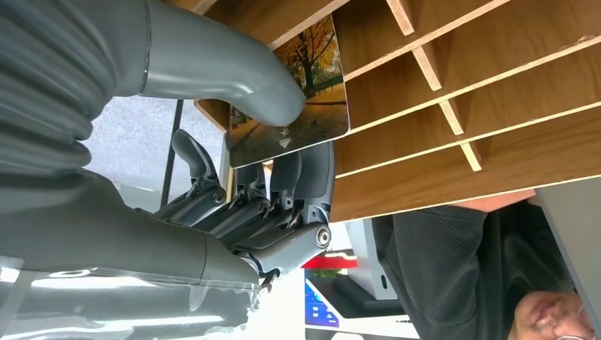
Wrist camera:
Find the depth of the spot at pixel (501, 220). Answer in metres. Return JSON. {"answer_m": 0.596}
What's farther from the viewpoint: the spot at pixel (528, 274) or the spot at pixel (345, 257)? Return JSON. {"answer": "spot at pixel (345, 257)"}
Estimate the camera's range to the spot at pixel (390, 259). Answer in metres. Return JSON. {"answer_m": 0.639}
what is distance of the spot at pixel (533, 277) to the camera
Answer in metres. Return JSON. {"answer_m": 0.571}
